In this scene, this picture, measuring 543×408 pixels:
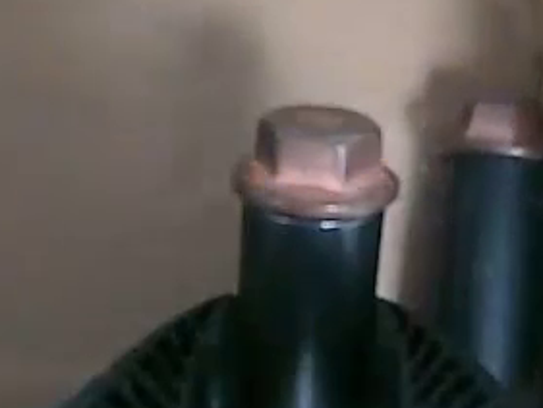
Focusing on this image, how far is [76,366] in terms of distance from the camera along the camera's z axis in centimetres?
15.6

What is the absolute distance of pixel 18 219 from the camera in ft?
0.527

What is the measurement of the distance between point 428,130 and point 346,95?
17 millimetres

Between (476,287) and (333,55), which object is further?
(333,55)

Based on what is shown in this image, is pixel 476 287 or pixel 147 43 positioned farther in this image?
pixel 147 43

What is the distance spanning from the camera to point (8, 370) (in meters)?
0.156

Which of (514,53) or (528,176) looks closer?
(528,176)

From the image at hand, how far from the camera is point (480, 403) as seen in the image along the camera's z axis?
0.104m

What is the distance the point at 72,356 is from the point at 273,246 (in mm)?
62

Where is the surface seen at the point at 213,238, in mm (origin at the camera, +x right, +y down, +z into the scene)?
(-10, 6, 160)

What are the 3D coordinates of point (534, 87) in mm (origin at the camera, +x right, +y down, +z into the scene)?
(51, -22, 164)

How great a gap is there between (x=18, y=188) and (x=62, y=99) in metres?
0.018

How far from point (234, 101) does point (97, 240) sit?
0.116 ft

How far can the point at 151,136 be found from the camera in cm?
16.3

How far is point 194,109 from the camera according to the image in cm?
16.4

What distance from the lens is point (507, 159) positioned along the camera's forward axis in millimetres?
144

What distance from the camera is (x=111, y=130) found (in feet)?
0.536

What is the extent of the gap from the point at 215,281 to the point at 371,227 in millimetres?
54

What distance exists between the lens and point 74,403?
103 mm

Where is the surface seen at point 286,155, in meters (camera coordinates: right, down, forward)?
(0.002, -0.006, 0.107)

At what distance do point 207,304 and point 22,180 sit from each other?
5.5 centimetres
